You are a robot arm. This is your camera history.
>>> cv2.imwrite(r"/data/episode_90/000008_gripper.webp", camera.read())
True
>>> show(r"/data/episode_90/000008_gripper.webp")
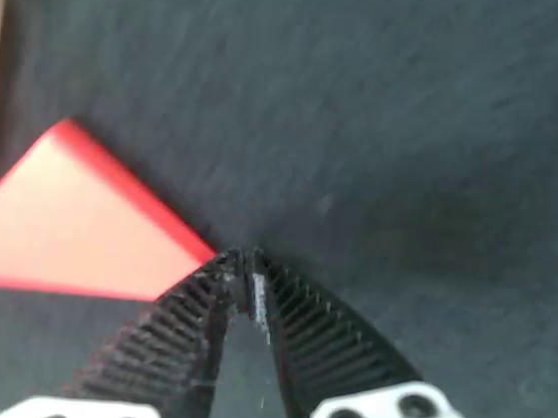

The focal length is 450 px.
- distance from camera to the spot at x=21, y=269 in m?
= 0.133
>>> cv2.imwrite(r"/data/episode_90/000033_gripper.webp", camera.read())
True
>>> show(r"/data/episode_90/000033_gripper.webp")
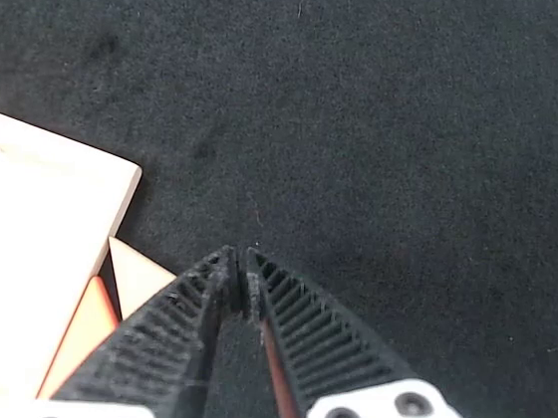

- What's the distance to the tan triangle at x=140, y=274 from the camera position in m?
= 0.159
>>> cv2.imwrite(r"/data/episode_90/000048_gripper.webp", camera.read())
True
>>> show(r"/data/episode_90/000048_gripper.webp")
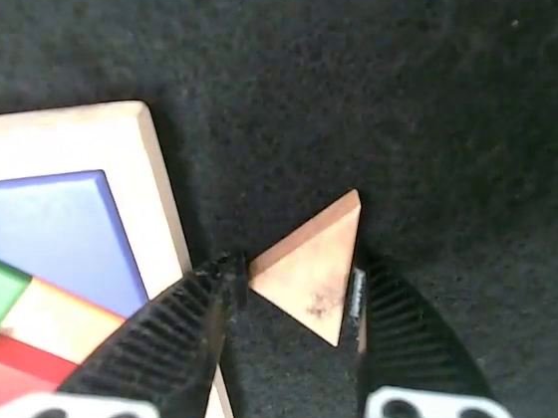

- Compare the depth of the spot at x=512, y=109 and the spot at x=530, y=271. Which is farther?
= spot at x=530, y=271
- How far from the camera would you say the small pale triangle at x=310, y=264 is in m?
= 0.110
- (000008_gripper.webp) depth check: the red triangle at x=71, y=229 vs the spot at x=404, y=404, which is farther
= red triangle at x=71, y=229
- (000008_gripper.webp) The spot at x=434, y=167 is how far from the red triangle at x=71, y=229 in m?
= 0.096
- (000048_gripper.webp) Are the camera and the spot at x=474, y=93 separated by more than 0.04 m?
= yes
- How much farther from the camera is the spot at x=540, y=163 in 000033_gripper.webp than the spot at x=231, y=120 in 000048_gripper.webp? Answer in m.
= 0.098
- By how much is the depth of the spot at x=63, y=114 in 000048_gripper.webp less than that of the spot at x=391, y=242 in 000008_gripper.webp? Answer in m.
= 0.034
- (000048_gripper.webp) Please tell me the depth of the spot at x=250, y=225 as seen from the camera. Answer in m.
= 0.108
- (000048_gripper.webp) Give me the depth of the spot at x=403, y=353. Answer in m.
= 0.090
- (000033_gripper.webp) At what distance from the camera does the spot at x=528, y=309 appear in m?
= 0.179
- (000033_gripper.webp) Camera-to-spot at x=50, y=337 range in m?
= 0.156
